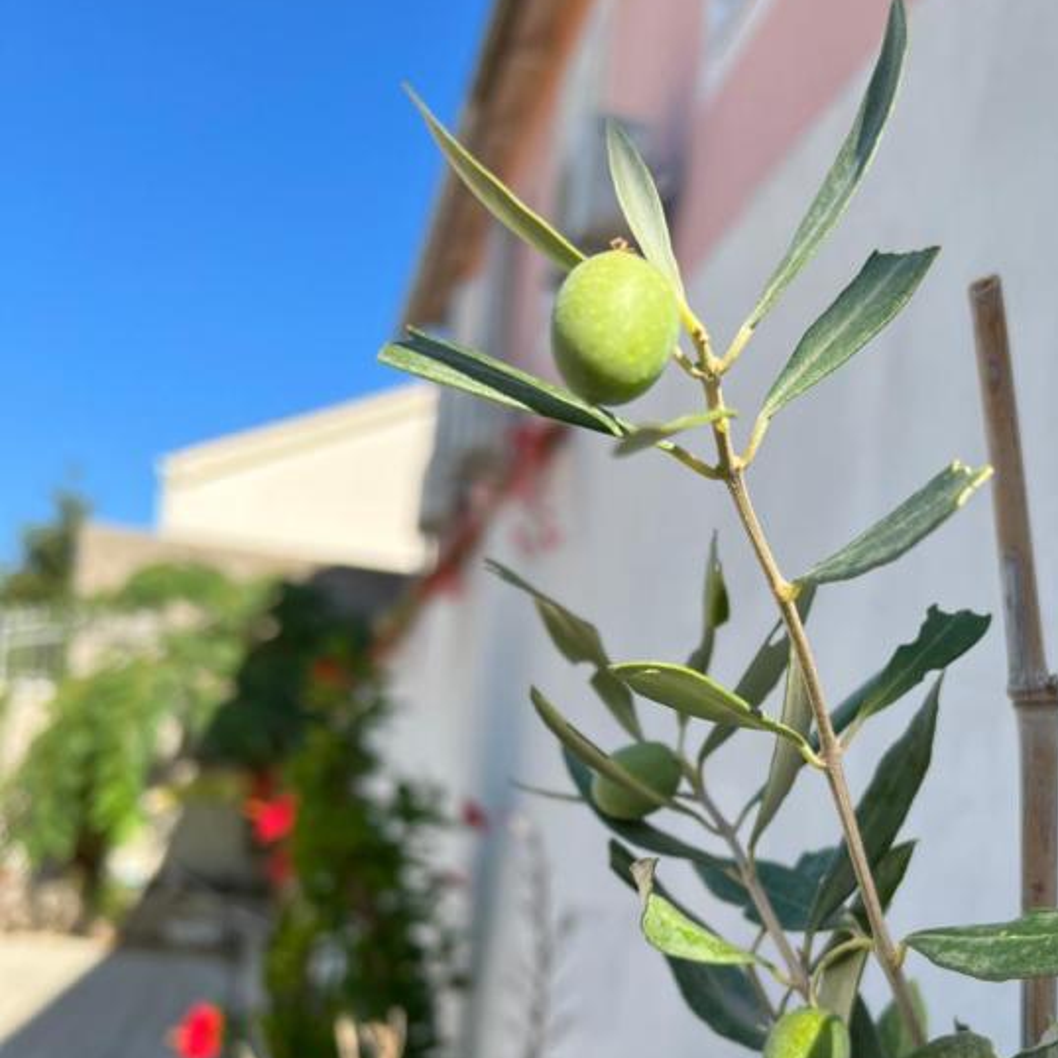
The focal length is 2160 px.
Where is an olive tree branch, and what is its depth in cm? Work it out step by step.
Pixel: (817, 695)
Opposite edges: (699, 329), (917, 1043)
Span in the image = sqrt((917 - 699)^2 + (1043 - 329)^2) = 747 px
Actual span: about 11.6 cm
Depth = focal length * actual span / span in the image = 2160 * 11.6 / 747 = 33.5 cm
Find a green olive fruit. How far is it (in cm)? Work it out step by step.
Pixel: (614, 327)
Opposite edges: (602, 404), (624, 252)
Span in the image = sqrt((624 - 602)^2 + (404 - 252)^2) = 154 px
Actual span: about 2.1 cm
Depth = focal length * actual span / span in the image = 2160 * 2.1 / 154 = 29.5 cm
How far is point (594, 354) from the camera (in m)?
0.290
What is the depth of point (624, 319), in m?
0.291
